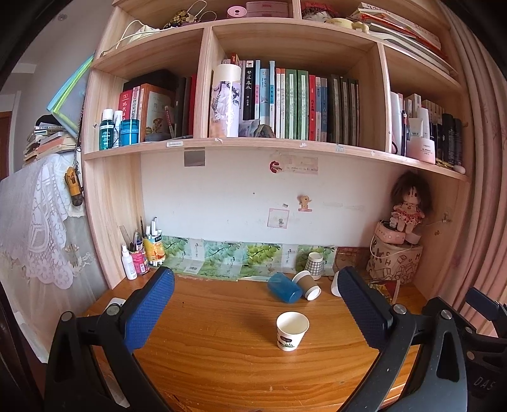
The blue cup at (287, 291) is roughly 6.5 cm across.
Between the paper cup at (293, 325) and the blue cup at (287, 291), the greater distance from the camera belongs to the blue cup.
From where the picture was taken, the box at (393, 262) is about 54.5 cm away.
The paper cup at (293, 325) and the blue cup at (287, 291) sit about 15.1 cm from each other.
